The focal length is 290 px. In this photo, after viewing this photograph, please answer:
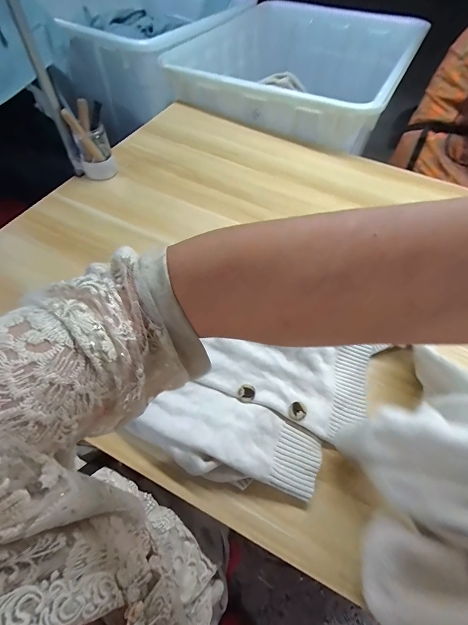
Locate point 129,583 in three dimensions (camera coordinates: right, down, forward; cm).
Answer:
(-7.5, 19.4, 21.0)

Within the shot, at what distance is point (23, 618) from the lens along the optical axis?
15.4 cm

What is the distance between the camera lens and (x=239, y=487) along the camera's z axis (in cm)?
41.2

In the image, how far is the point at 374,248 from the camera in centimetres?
12.1

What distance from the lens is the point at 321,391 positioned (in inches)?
18.56

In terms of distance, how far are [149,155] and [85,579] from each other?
959 millimetres

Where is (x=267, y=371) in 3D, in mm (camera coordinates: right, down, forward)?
(54, 95, 471)

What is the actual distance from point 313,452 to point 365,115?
3.003ft

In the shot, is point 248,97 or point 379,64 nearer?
point 248,97

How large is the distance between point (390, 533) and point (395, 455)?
0.094 m

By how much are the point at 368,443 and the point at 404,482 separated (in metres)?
0.060

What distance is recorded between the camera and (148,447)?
0.431 m

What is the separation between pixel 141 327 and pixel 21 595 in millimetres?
157

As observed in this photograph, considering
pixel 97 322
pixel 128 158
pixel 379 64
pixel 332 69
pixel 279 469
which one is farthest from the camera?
pixel 332 69

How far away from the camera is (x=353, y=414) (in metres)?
0.474

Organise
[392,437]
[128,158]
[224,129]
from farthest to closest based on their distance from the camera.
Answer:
[224,129] → [128,158] → [392,437]

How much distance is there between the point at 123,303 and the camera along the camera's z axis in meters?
0.174

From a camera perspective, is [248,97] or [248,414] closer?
[248,414]

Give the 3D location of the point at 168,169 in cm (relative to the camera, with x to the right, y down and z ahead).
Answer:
(-20.0, -43.7, 89.6)

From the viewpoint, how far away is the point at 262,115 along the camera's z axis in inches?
37.22

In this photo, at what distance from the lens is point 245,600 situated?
872 millimetres

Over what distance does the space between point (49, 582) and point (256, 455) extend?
279 mm

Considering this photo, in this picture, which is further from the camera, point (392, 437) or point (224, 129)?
point (224, 129)
